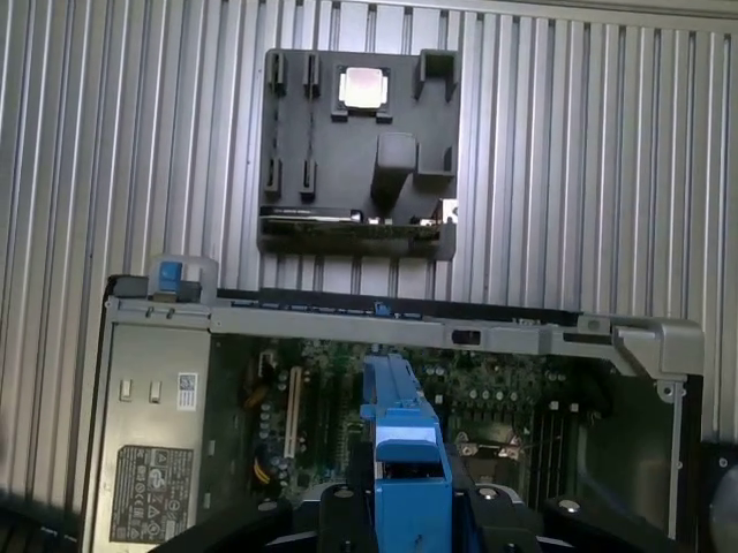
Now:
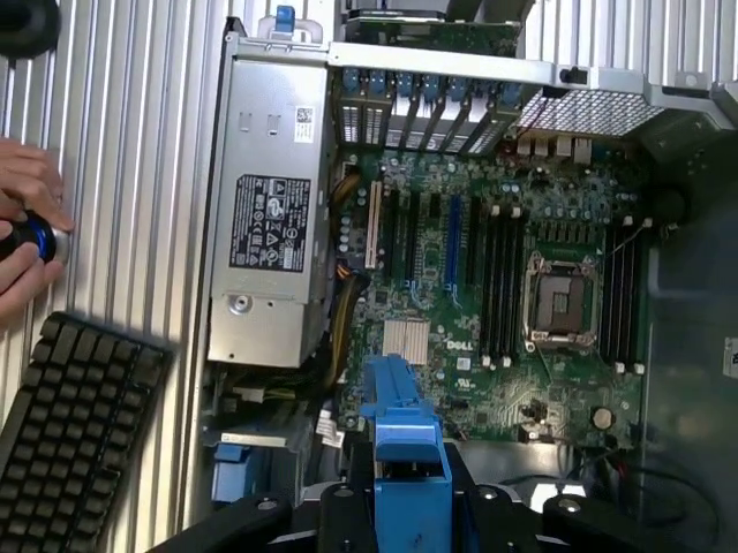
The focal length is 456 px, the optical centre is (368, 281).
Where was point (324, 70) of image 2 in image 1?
[207, 335]
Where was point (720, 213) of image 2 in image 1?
[634, 431]
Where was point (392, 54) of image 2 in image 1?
[278, 319]
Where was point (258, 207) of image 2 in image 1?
[140, 479]
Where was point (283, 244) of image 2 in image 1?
[165, 517]
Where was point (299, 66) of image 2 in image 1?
[181, 331]
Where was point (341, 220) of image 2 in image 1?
[261, 408]
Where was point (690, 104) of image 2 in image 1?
[590, 351]
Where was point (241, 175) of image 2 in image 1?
[122, 446]
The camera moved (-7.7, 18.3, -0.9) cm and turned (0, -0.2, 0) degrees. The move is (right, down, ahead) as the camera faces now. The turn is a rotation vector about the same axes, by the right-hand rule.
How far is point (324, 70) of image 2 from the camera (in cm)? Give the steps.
Match in image 1: (207, 335)
Lens distortion: small
Without the rotation = (207, 335) rotated by (0, 0.2, 0) degrees = (209, 335)
Shift in y = 335 − 70 = 265 px
Pixels from centre = 335 − 281 = 54 px
Depth = (focal length × move down − pixels from centre × move ahead) / shift = (456 × 18.3 − 54 × (-0.9)) / 265 = (8344.8 − (-48.6)) / 265 = 8393.4 / 265 = 31.7 cm
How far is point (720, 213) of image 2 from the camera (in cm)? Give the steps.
Match in image 1: (634, 431)
Lens distortion: small
Without the rotation = (634, 431) rotated by (0, 0.2, 0) degrees = (636, 431)
Shift in y = 431 − 213 = 218 px
Pixels from centre = 431 − 281 = 150 px
Depth = (focal length × move down − pixels from centre × move ahead) / shift = (456 × 18.3 − 150 × (-0.9)) / 218 = (8344.8 − (-135)) / 218 = 8479.8 / 218 = 38.9 cm
